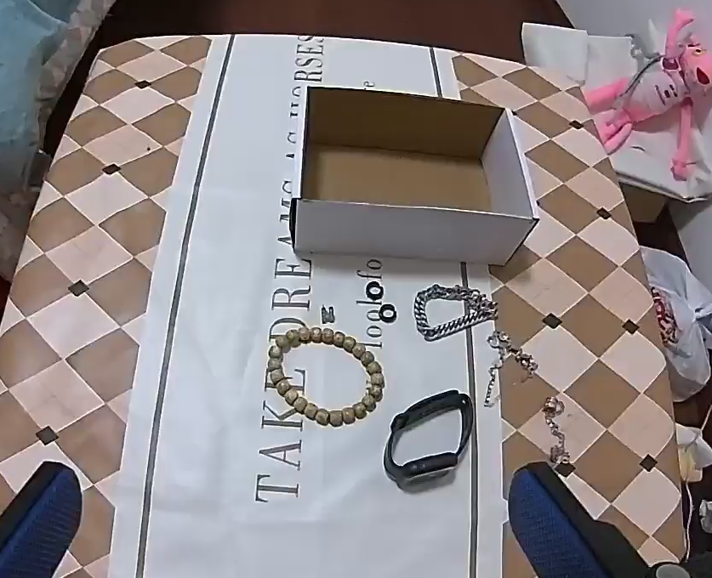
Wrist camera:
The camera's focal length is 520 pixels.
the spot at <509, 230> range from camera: 387 mm
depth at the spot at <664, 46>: 897 mm
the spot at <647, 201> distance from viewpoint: 935 mm
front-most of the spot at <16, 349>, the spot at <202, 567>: the spot at <202, 567>
